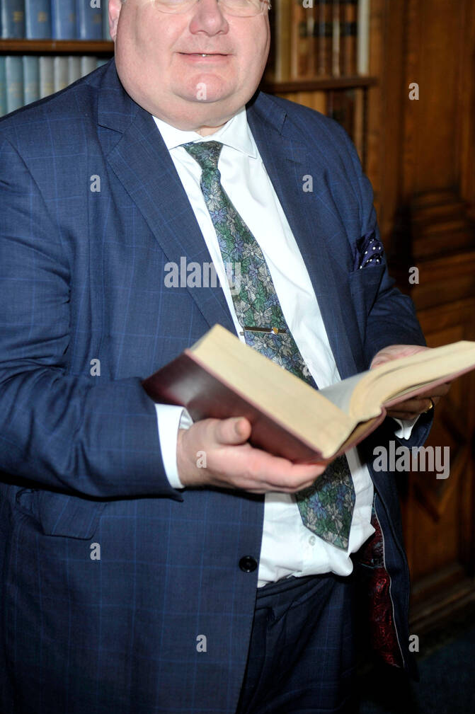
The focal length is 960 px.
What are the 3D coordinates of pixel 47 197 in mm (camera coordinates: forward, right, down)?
(1330, -268, -225)

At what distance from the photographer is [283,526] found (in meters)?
1.45

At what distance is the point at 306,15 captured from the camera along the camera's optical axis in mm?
2604

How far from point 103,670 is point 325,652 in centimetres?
42

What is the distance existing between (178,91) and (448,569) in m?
2.40

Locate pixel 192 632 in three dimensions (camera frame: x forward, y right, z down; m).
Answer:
(1.40, -0.07, 0.40)

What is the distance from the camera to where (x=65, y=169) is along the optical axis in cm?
136

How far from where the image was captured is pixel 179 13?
1417 mm

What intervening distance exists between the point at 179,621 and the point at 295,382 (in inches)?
18.2

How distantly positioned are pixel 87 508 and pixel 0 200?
0.45 metres

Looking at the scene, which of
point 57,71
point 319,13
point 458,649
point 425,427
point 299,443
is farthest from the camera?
point 458,649

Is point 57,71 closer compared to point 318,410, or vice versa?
point 318,410

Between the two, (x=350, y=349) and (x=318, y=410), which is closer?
(x=318, y=410)

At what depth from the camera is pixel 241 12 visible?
1.45 meters

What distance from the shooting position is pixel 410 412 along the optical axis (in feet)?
5.00

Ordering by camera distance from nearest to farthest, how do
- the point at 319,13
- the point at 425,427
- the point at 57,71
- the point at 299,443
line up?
1. the point at 299,443
2. the point at 425,427
3. the point at 57,71
4. the point at 319,13

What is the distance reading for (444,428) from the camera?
127 inches

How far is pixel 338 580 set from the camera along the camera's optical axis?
164 cm

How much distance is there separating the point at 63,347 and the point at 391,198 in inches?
69.9

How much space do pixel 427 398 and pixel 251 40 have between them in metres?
0.63

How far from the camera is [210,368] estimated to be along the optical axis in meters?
1.03

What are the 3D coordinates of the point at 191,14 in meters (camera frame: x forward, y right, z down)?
(1.42, -0.07, -0.52)
